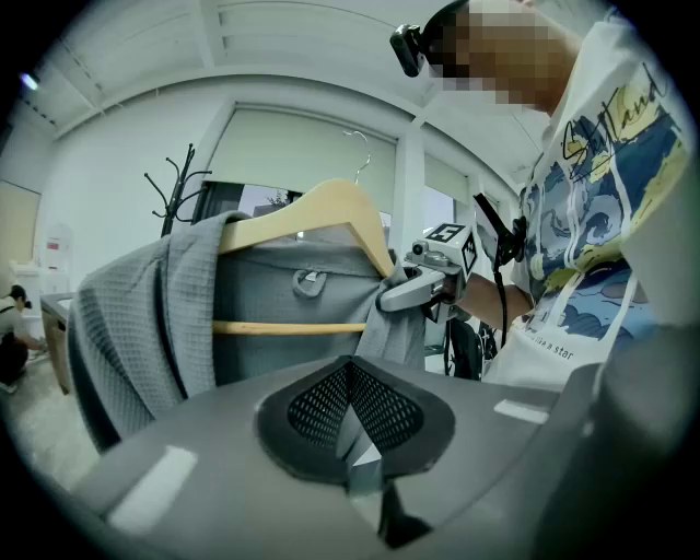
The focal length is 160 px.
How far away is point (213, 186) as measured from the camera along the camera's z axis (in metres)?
0.961

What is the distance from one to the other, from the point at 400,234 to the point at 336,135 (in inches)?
38.12

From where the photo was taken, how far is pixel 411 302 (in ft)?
0.639

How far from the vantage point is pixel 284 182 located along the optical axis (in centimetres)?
101.2

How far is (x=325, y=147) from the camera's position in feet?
3.513

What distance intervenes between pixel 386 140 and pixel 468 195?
3.804 feet

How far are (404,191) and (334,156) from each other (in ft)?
1.970

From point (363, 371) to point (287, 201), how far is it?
1.292 metres

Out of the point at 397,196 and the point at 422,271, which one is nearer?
the point at 422,271

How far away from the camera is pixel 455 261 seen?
21.7cm

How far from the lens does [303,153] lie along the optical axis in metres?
1.030

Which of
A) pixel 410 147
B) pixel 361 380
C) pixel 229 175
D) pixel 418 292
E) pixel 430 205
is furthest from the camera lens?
pixel 430 205

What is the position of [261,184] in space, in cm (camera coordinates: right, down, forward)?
(-60.9, -64.4, 97.0)

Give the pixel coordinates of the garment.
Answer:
(141,317)

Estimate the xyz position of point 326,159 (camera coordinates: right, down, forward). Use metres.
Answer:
(-0.180, -0.893, 1.080)

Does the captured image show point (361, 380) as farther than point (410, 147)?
No

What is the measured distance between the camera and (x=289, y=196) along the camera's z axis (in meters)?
1.106

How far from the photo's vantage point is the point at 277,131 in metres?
0.959
